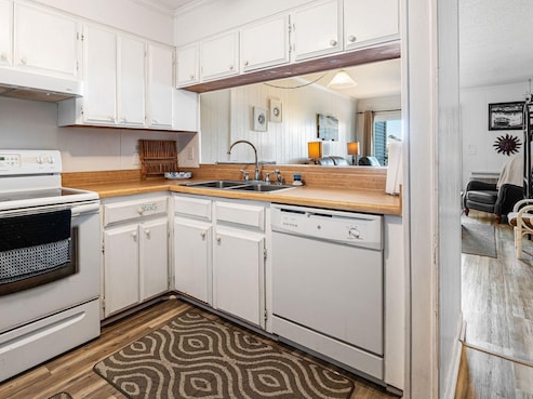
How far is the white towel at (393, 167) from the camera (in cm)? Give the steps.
Opposite edges: (395, 139), (393, 195)
Real span: about 31.8 cm
Span in pixels = sqrt((395 - 393)^2 + (195 - 139)^2) = 56 px
Focal length: about 330 px
Depth = focal length * real span / span in pixels = 330 * 31.8 / 56 = 187.4 cm
